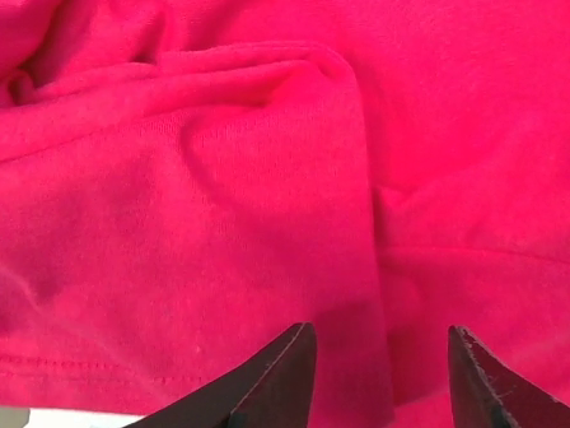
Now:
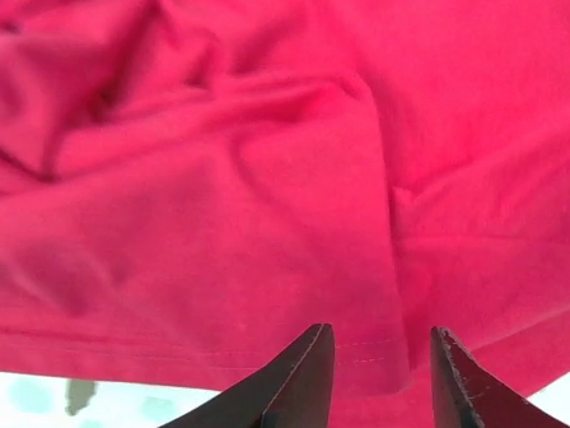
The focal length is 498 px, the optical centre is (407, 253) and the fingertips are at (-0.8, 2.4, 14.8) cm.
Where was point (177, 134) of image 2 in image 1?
[113, 118]
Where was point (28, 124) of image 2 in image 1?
out of view
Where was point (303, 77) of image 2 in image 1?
[272, 53]
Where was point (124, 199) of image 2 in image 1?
[45, 198]
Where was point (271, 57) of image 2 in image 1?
[234, 31]
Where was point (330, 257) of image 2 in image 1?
[301, 270]
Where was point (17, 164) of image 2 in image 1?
out of view
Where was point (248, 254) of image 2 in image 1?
[203, 264]
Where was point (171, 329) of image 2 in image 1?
[112, 350]
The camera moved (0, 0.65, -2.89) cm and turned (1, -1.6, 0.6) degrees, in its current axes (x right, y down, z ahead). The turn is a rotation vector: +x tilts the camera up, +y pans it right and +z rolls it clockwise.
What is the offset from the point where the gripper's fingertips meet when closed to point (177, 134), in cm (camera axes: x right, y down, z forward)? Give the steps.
In image 1: (113, 118)
Lens distortion: small
Corrected for the turn = (113, 118) rotated by (-1, 1.6, -0.6) degrees = (131, 132)
Parallax in x = 131 − 177 = -46 px
Pixels from centre = 131 − 407 = -276 px
Depth = (focal length × move right − pixels from centre × move ahead) / parallax = (498 × 0 − (-276) × (-2.89)) / (-46) = (0 − 797.64) / (-46) = -797.64 / (-46) = 17.3 cm
Right of the camera = (x − centre x) × depth / focal length = (177 − 407) × 17.3 / 498 = -8.0 cm
Down from the camera = (y − centre y) × depth / focal length = (134 − 253) × 17.3 / 498 = -4.1 cm
From the fingertips = (right, down, depth) − fingertips = (-8.0, -4.1, 17.3) − (-0.8, 2.4, 14.8) = (-7.2, -6.5, 2.5) cm
Between the fingers? no
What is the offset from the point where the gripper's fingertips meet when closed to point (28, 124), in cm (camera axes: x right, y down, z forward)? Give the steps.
In image 1: out of view, so can't triangulate
Depth ≈ 16.3 cm
Right of the camera ≈ -12.6 cm
Down from the camera ≈ -4.3 cm
From the fingertips = (right, down, depth) − fingertips = (-12.6, -4.3, 16.3) − (-0.8, 2.4, 14.8) = (-11.8, -6.7, 1.5) cm
Between the fingers? no
